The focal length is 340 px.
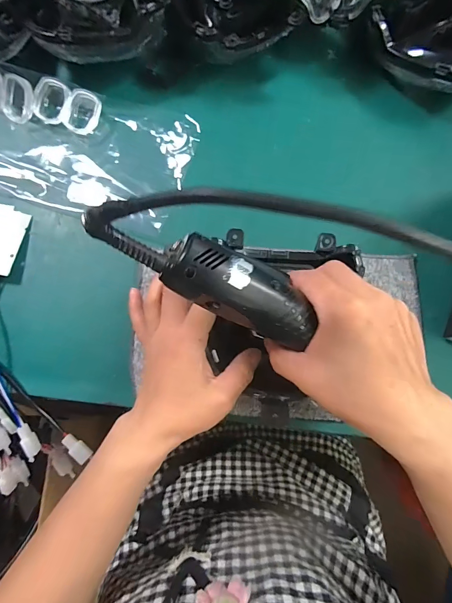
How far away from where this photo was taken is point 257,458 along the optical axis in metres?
0.449

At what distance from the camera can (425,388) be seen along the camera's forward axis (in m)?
0.191

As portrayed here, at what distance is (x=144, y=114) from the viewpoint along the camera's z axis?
367 mm

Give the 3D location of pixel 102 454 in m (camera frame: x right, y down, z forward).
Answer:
(-0.092, 0.114, 0.251)

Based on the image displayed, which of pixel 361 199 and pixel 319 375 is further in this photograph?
pixel 361 199

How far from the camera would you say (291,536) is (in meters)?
0.291

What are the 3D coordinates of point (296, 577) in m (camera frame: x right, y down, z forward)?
(0.051, 0.200, 0.243)

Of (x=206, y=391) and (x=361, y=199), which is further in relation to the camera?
(x=361, y=199)

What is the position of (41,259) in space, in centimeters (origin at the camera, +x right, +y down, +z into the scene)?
(-18.8, -4.3, 34.4)

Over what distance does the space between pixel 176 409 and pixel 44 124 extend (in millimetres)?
340

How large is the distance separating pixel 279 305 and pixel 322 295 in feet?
0.087

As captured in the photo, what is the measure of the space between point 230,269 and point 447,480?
0.541 feet

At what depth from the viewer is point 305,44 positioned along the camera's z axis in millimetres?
379

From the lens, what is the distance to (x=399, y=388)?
7.18 inches

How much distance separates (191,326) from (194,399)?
2.03 inches

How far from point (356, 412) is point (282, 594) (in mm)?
143

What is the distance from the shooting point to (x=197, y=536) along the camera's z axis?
0.322m

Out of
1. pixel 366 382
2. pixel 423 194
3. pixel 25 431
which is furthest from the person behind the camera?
pixel 423 194

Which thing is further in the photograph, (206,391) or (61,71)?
(61,71)

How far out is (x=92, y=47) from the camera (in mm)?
341

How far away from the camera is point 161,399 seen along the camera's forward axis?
0.778 feet

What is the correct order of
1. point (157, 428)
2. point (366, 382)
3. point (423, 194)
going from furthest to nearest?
point (423, 194), point (157, 428), point (366, 382)

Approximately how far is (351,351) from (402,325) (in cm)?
3.9
